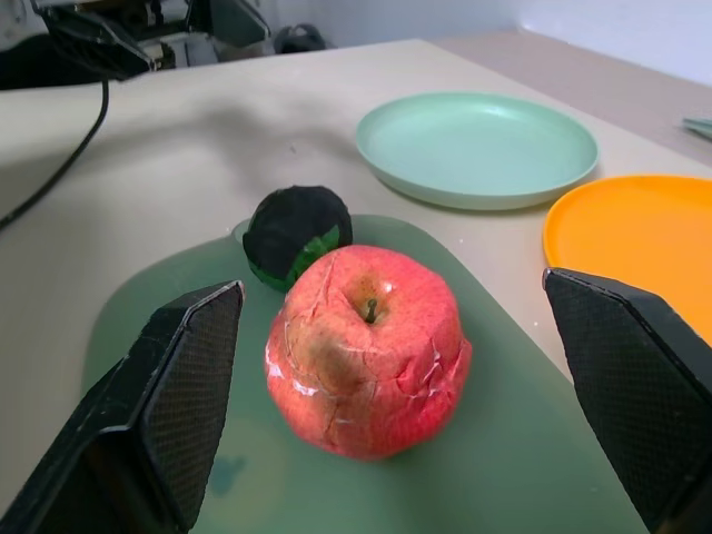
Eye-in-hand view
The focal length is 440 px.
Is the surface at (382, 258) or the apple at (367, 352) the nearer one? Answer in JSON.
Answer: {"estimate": "apple at (367, 352)"}
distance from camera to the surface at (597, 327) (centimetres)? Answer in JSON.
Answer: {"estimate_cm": 8}
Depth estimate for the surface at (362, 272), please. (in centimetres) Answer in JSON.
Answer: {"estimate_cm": 17}
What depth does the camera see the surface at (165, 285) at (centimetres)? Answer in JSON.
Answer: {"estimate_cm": 26}
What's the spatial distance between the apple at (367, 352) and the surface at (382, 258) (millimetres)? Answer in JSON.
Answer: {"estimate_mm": 45}
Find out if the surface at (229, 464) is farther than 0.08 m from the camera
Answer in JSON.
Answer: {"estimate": true}
